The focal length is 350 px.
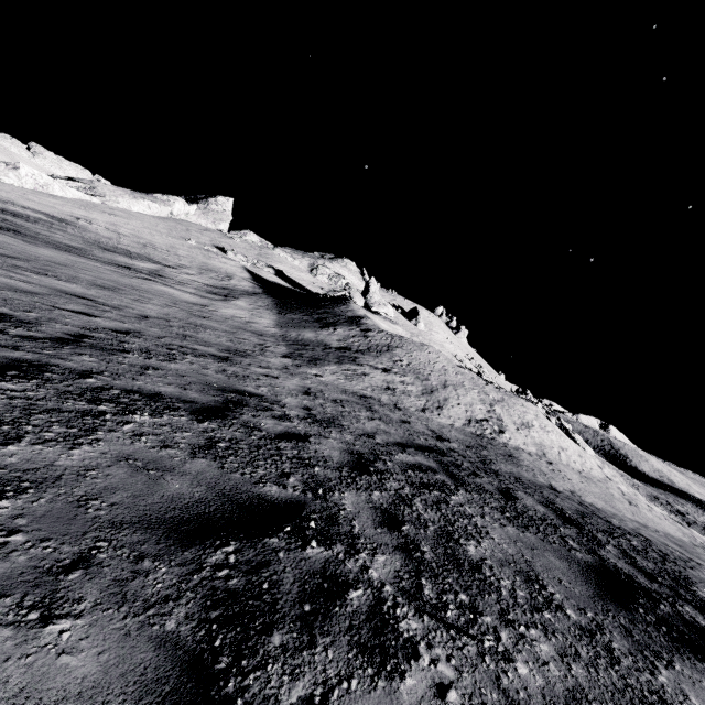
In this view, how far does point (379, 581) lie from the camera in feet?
7.84

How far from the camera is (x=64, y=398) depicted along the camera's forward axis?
3373 millimetres

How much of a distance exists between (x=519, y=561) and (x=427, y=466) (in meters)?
2.69

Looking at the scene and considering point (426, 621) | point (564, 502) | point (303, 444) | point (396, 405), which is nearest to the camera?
point (426, 621)

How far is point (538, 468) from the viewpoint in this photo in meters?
11.4

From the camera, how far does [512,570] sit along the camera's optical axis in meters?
3.34

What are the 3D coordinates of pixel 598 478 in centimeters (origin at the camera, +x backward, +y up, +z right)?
(-1572, -562, 1098)

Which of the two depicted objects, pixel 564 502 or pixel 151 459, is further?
pixel 564 502

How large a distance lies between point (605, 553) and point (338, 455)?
13.3 feet

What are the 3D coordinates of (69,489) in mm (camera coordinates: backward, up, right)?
(-2145, -834, -1719)

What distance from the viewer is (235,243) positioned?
140 ft

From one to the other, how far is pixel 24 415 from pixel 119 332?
501cm

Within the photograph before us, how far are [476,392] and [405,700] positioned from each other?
59.8 feet

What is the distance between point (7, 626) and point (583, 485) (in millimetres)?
15249

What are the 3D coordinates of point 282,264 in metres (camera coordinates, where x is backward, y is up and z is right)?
(-45.09, 11.20, -8.95)

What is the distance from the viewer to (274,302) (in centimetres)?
2466

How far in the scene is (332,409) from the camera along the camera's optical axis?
26.7 feet

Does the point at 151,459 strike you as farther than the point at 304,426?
No

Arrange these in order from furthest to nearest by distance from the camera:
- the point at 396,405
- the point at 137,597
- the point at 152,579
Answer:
the point at 396,405, the point at 152,579, the point at 137,597

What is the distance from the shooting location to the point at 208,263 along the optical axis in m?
30.2

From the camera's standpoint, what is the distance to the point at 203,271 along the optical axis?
27156 millimetres

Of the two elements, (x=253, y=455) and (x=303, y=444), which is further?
(x=303, y=444)

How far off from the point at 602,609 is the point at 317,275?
4719 centimetres
